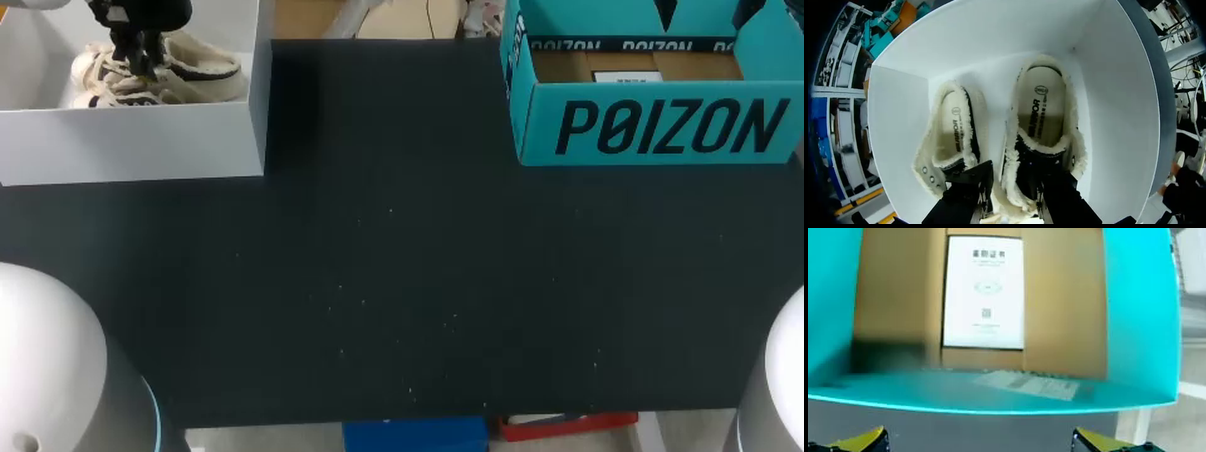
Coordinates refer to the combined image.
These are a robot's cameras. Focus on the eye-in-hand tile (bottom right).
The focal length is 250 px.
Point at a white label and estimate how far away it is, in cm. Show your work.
Pixel: (983, 289)
Endpoints: (945, 291), (1024, 293)
Size in pixels = sqrt((1024 - 945)**2 + (293 - 291)**2) = 79 px
True size ~ 11.2 cm
Distance from the camera = focal length * true size / size in pixels = 250 * 11.2 / 79 = 35.4 cm
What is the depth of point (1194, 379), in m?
0.474
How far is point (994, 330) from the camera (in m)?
0.346
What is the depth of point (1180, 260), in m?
0.367
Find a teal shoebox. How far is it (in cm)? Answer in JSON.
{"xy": [816, 278], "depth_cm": 23.4}
